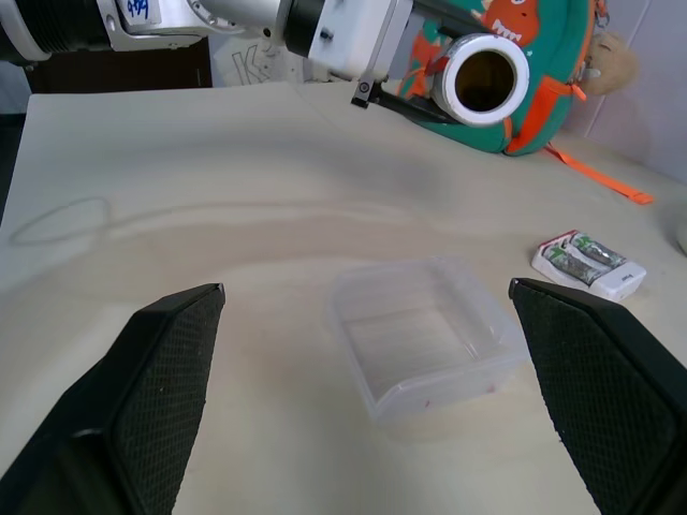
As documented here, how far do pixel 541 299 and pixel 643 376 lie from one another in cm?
3.0

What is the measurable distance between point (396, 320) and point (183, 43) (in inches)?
9.36

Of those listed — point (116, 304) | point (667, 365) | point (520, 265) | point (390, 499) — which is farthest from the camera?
point (520, 265)

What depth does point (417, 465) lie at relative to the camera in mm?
229

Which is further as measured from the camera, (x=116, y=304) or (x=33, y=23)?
(x=116, y=304)

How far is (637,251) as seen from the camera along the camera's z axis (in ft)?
1.372

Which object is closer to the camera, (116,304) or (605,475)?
(605,475)

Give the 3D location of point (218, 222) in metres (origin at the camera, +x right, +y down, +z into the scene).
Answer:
(-0.110, -0.033, 0.392)

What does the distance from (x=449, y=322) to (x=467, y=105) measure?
6.08 inches

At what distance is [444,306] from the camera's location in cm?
33.0

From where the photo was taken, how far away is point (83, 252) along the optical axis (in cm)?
34.4

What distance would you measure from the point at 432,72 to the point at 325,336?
18.5 centimetres

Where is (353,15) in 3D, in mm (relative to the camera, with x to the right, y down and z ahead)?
(9, -134, 231)

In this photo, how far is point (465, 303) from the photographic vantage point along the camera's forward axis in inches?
13.19

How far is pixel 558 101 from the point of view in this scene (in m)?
0.519

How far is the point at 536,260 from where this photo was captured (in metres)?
0.375

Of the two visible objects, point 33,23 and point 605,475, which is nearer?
point 605,475

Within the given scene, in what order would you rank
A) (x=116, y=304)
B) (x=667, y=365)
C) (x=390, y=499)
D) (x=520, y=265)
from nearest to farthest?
(x=667, y=365) → (x=390, y=499) → (x=116, y=304) → (x=520, y=265)

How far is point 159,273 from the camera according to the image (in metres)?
0.331

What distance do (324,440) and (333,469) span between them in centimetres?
1.7

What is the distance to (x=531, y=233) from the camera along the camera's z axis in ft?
1.400

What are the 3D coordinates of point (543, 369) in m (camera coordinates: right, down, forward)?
(0.043, 0.023, 0.088)

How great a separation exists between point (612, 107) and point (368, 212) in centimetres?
45.3
